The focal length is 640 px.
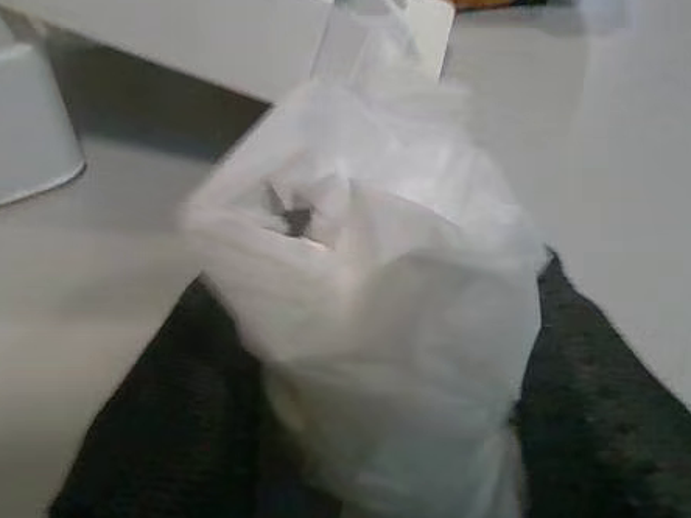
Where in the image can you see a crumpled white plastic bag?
(372, 307)

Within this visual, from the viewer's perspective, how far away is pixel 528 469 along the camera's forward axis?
0.07m

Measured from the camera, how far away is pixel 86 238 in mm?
135

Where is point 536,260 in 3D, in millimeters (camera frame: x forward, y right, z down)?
(71, 21, 0)

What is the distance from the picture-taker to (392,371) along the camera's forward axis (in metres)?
0.06

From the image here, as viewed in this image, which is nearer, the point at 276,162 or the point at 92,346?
the point at 276,162

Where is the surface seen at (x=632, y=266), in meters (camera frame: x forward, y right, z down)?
(0.134, 0.059, 0.002)

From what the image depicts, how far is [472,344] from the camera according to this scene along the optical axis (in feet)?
0.21

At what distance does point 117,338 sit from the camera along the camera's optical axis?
0.386ft

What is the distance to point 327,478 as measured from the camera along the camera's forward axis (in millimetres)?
70

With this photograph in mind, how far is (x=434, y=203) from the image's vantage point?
7.4 cm

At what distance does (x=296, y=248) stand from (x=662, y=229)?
105 millimetres

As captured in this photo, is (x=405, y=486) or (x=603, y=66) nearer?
(x=405, y=486)

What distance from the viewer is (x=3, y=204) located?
138mm

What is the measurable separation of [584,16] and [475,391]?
0.624 ft

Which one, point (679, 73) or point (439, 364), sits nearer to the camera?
point (439, 364)

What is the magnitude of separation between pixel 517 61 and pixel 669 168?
5.9cm
